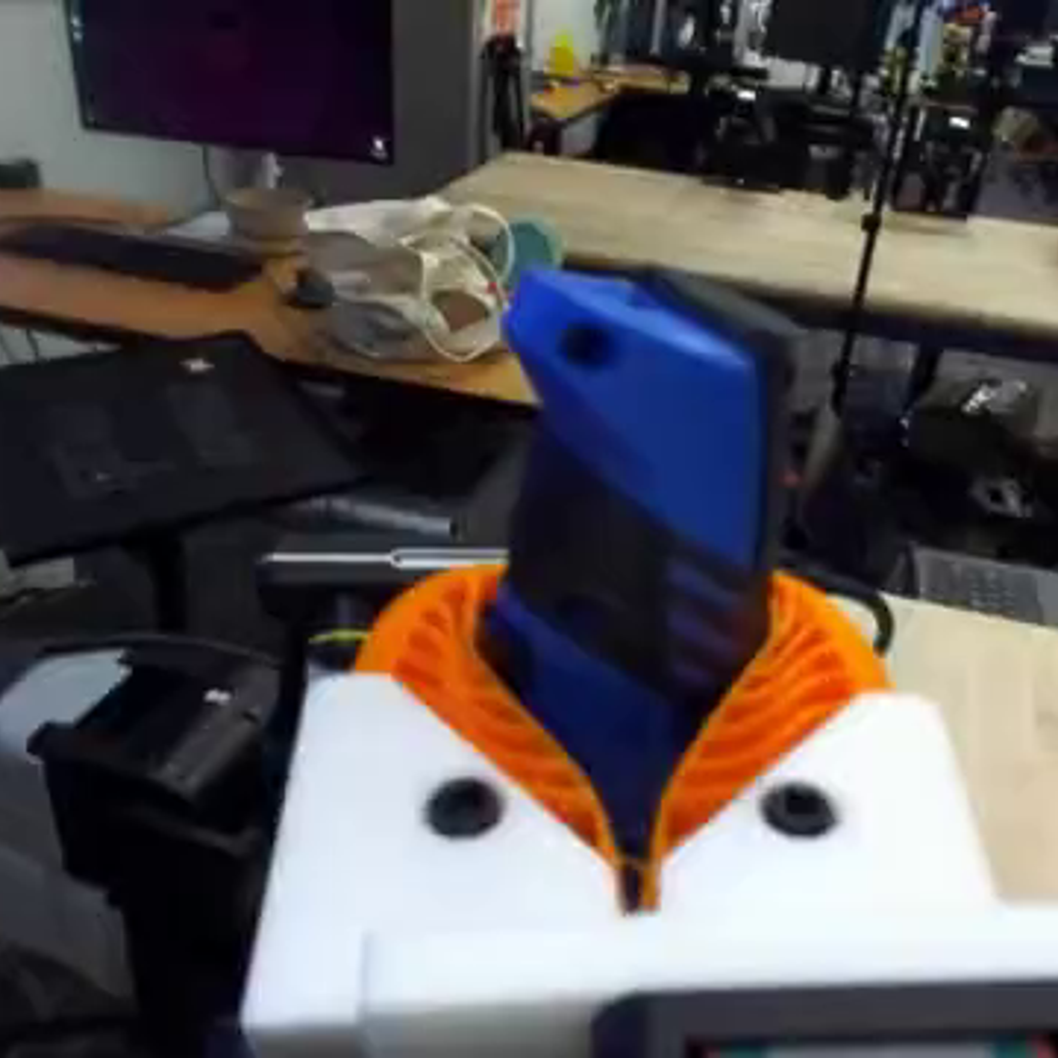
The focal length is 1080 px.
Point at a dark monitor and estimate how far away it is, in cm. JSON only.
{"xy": [260, 74], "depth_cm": 172.6}
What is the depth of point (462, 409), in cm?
138.6
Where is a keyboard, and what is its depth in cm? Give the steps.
Position in the image: (157, 260)
Edge pixels: (2, 232), (260, 275)
Span in pixels = sqrt((260 - 2)**2 + (275 - 232)**2) = 262 px
Physical span ~ 42.1 cm
Depth = focal length * physical span / span in pixels = 1080 * 42.1 / 262 = 173.5 cm
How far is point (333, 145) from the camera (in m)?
1.754
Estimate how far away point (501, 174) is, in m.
2.600
